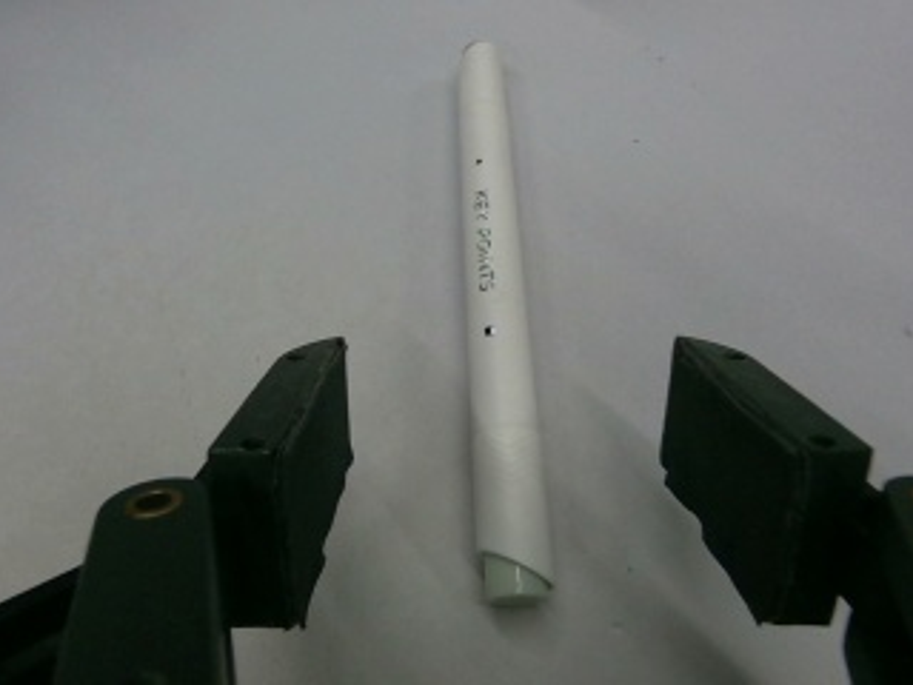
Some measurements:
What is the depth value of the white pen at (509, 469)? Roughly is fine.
approximately 0.11 m
